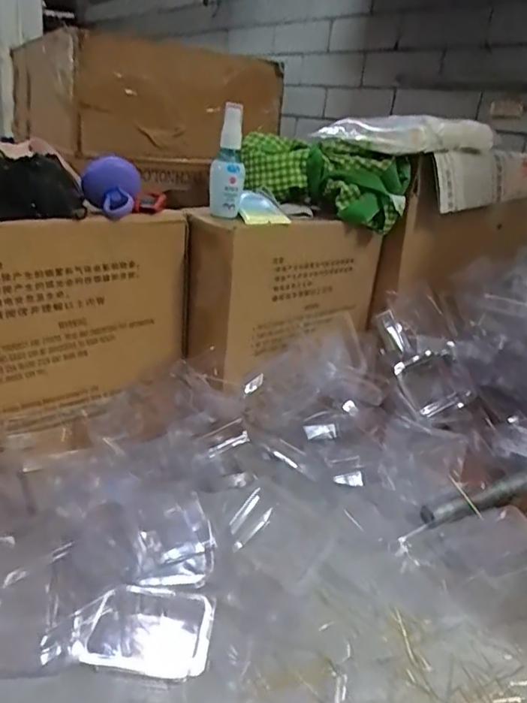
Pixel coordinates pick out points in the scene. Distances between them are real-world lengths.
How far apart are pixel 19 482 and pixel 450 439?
0.469m

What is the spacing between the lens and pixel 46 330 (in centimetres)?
55.6

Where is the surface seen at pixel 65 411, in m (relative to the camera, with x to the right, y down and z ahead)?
(-0.214, 0.064, 0.603)

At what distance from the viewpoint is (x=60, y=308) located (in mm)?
559

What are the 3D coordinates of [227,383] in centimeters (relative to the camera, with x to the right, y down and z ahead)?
(-4.1, 3.6, 63.5)

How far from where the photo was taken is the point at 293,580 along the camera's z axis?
1.599 feet

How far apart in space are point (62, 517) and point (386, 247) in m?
0.535

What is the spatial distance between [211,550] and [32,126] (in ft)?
3.730

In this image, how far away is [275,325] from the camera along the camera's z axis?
27.36 inches

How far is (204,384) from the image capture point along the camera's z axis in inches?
24.75

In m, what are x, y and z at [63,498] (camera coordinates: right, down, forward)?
(-0.188, 0.138, 0.525)

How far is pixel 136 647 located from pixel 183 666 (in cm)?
3.8

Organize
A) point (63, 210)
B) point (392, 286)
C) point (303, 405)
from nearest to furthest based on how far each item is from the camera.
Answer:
point (63, 210)
point (303, 405)
point (392, 286)

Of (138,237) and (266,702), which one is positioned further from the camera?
(138,237)

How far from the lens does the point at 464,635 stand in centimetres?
46.6

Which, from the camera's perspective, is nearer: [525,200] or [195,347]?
[195,347]

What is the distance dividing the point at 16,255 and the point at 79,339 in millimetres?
116

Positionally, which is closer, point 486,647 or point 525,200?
point 486,647

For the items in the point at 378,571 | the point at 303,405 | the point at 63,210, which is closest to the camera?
the point at 378,571

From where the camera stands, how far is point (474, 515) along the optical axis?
1.935 ft

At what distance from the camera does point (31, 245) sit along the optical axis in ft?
1.680

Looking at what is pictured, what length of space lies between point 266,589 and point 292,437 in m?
0.193

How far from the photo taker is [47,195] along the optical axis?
55.1 cm
